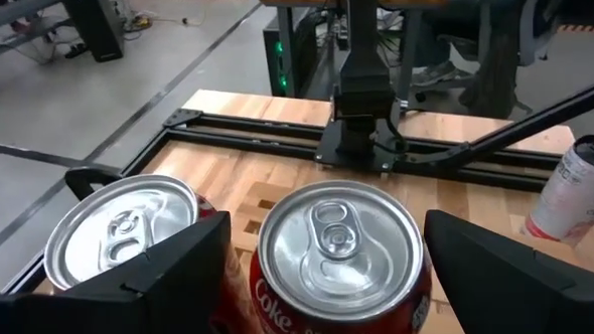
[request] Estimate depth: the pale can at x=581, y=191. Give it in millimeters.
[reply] 315 mm
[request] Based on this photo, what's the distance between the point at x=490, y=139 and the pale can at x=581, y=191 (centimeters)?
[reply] 14.7 cm
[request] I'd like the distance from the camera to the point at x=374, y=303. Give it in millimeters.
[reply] 89 mm
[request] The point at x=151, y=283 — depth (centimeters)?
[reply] 6.1 cm
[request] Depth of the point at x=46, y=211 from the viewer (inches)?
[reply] 66.6 in
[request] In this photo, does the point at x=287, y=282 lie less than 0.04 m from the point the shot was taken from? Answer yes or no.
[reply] no
